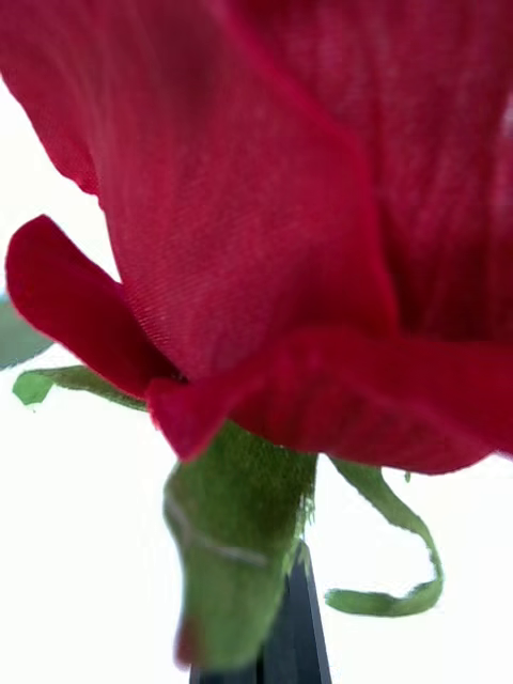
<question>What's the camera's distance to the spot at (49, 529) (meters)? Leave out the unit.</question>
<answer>0.287</answer>
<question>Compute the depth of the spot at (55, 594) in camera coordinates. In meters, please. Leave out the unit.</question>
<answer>0.289</answer>
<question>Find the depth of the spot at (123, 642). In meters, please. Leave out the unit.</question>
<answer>0.296</answer>
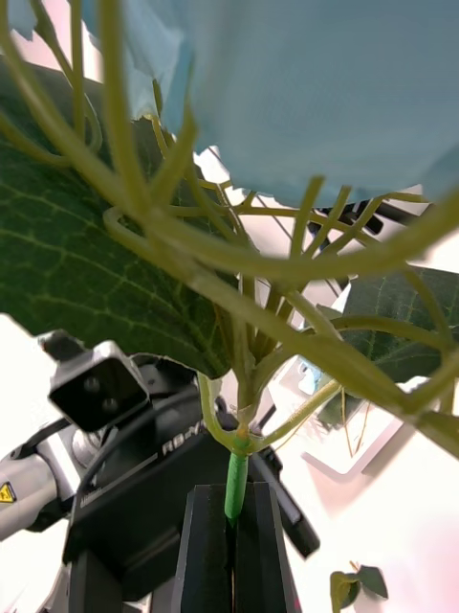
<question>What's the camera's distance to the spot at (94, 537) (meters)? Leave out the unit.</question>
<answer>0.193</answer>
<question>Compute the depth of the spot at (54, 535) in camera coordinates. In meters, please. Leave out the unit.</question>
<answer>2.653</answer>
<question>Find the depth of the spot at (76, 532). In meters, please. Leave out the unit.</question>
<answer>0.191</answer>
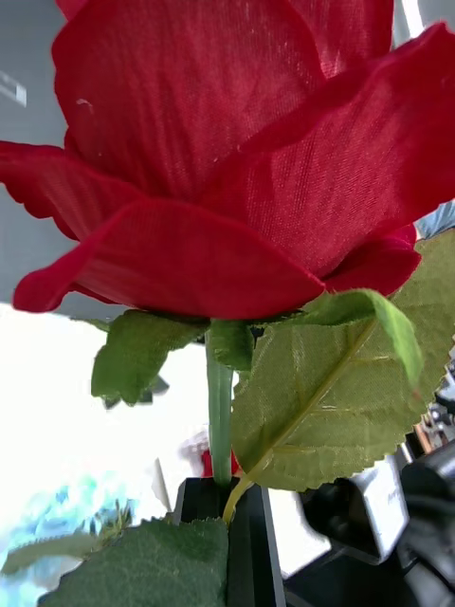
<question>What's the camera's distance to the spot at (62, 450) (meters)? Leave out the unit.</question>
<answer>0.493</answer>
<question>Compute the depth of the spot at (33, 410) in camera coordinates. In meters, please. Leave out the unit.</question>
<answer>0.490</answer>
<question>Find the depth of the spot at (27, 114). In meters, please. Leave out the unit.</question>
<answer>1.939</answer>
